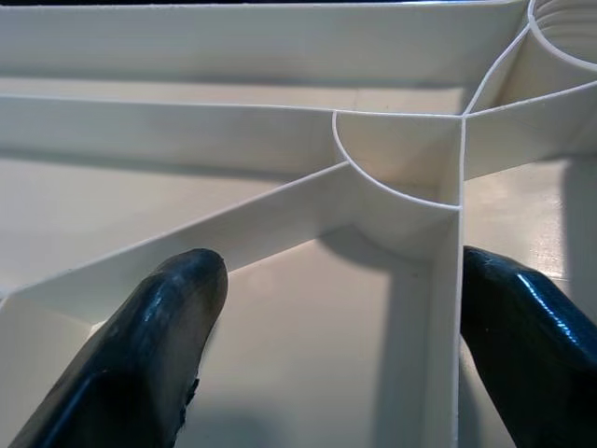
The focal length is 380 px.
For this image, determine the depth of the spot at column 23, row 305. Roughly is fine.
Around 107 millimetres.
What depth would a depth sensor at the camera report for the spot at column 391, row 402? Roughly is fine.
The depth is 98 millimetres.
Looking at this photo, what's the depth of the spot at column 81, row 283? Roughly is fine.
Maybe 109 millimetres.
Any idea how far the spot at column 81, row 283 is from the spot at column 385, row 247? Roughly is fine.
I get 90 millimetres.
Please tell me the depth of the spot at column 302, row 321 as seen from the camera. Roughly is fine.
I'd estimate 116 millimetres.
Along the viewing direction, how far away is the spot at column 385, row 247? Roughly is fine.
Depth: 117 millimetres.
